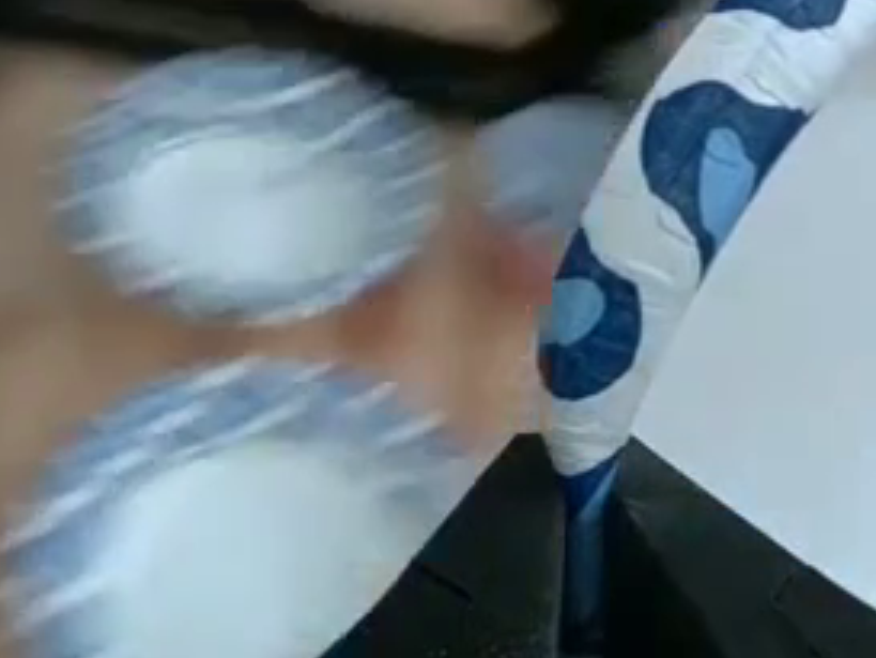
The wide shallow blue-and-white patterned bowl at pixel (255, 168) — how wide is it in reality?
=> 20 centimeters
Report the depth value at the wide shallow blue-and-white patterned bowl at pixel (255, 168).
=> 61 centimeters
